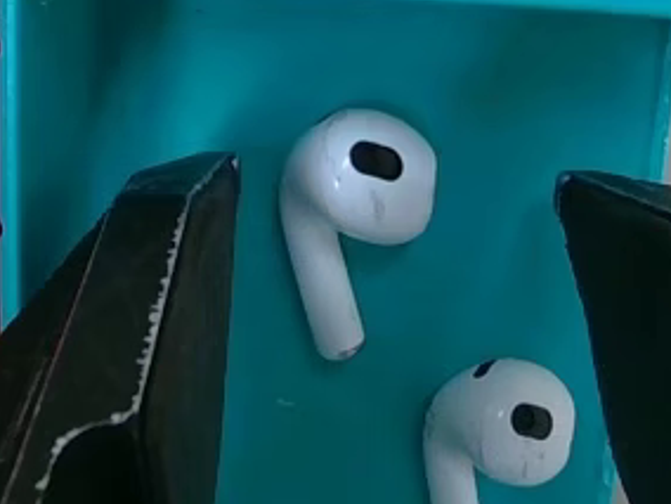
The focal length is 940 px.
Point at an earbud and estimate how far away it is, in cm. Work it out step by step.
Pixel: (360, 173)
Endpoints: (301, 296), (396, 119)
Apparent size = sqrt((396 - 301)^2 + (296 - 119)^2) = 201 px
Physical size: about 2.3 cm
Depth = focal length * physical size / apparent size = 940 * 2.3 / 201 = 10.8 cm
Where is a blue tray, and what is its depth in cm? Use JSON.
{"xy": [150, 53], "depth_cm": 10.6}
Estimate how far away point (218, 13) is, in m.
0.11
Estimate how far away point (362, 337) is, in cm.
10.9
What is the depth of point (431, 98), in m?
0.11
